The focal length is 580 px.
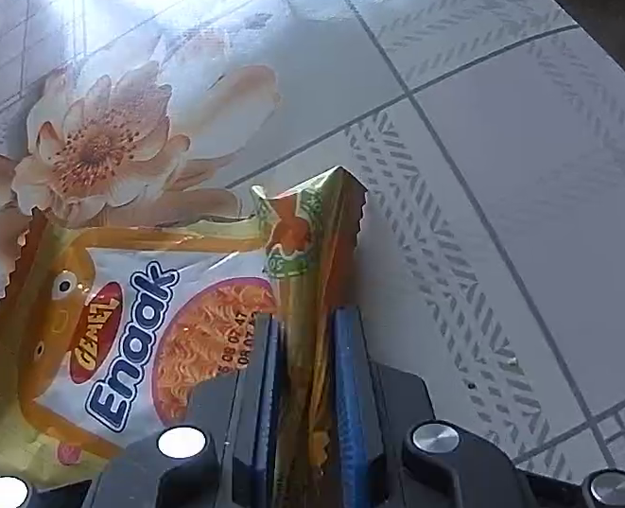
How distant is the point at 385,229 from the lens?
0.453 feet

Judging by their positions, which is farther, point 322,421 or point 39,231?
point 39,231

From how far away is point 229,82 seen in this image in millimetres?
176

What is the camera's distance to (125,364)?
0.132 m

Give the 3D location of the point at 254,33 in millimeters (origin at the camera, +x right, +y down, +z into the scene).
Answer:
(-19, -73, 182)

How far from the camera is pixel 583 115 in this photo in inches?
5.20

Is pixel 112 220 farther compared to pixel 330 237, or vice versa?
pixel 112 220

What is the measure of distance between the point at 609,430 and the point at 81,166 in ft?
0.571

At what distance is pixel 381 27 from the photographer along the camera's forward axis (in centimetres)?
16.5

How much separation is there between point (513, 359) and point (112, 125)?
149mm

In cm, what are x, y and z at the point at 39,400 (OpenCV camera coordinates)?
(-7.1, 4.0, 13.8)

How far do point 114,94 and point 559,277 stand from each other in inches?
6.28

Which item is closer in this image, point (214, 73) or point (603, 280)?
point (603, 280)

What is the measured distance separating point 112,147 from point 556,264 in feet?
0.466

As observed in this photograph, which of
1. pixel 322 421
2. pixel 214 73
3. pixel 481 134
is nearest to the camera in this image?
pixel 322 421

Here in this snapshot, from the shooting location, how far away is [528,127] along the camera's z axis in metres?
0.136

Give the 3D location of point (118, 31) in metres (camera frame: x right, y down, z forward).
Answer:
(-0.078, -0.088, 0.212)

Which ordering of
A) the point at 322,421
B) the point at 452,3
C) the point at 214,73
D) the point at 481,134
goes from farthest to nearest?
1. the point at 214,73
2. the point at 452,3
3. the point at 481,134
4. the point at 322,421

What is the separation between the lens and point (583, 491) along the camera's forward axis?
68 millimetres

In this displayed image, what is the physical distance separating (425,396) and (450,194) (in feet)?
0.194

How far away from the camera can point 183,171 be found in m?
0.168

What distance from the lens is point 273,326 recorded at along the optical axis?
4.33 inches

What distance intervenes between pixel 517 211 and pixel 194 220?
8.6cm
